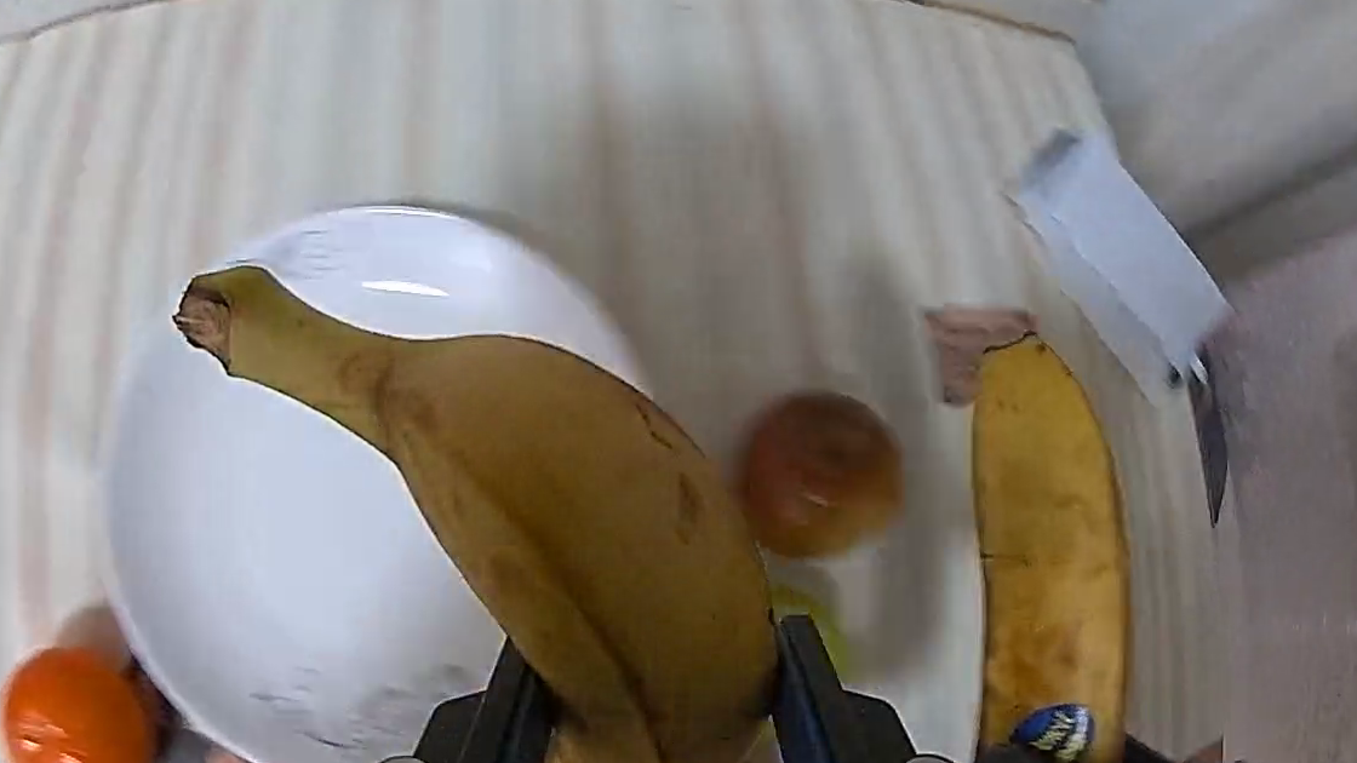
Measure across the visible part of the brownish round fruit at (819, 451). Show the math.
True span ≈ 6.5 cm
Edges: (819, 391), (819, 560)
Apparent span = 560 - 391 = 169 px
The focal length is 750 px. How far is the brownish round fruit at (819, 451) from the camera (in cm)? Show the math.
Depth = focal length · true span / apparent span = 750 · 6.5 / 169 = 28.8 cm
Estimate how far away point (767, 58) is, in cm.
36.1
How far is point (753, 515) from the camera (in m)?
0.284
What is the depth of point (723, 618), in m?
0.099
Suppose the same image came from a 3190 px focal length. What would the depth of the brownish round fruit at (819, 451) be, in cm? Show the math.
Depth = focal length · true span / apparent span = 3190 · 6.5 / 169 = 122.7 cm
